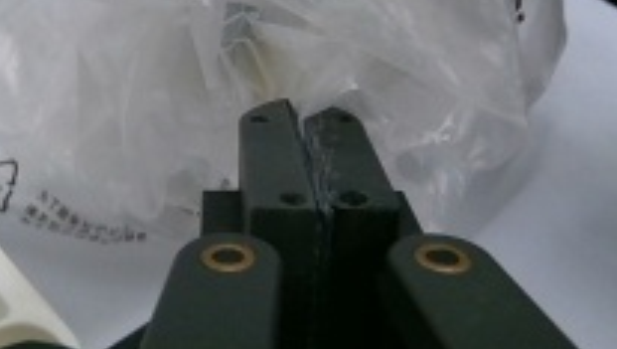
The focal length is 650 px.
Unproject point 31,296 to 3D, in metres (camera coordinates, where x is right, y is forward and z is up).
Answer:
(-0.040, 0.089, -0.018)

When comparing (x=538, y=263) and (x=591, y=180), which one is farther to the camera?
(x=591, y=180)

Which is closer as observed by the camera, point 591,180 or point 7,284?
point 7,284

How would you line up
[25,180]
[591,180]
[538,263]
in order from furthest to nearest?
[591,180] → [538,263] → [25,180]

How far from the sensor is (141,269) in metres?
0.20

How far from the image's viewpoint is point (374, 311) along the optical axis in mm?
88

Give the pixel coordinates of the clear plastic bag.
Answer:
[195,13]

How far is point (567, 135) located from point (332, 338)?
249 millimetres

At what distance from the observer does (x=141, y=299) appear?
191 mm

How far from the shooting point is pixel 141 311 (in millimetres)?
189

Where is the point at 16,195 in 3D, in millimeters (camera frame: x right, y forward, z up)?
(-86, 181, -6)

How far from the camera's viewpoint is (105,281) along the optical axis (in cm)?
19.1

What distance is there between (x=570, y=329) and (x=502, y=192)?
0.192ft

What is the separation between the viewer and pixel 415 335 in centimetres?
7.0

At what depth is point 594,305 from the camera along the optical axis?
24.6 cm

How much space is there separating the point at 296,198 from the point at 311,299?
0.01 meters

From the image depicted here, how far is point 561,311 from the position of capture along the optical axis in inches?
9.46

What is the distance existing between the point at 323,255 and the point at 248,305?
2.0 centimetres
